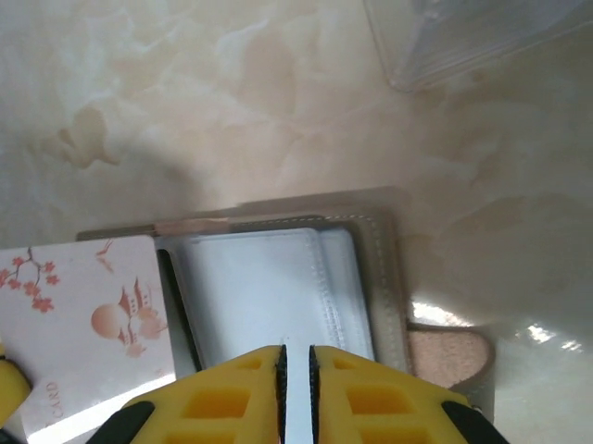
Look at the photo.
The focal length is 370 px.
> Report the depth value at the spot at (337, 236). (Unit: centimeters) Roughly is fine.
11 cm.
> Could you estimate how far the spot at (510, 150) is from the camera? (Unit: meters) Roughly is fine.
0.09 m.
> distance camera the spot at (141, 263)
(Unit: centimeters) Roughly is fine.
12 cm.
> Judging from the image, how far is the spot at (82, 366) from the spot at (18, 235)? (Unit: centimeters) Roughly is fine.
16 cm.
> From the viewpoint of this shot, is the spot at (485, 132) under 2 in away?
No.
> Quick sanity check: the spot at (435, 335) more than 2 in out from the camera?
Yes.
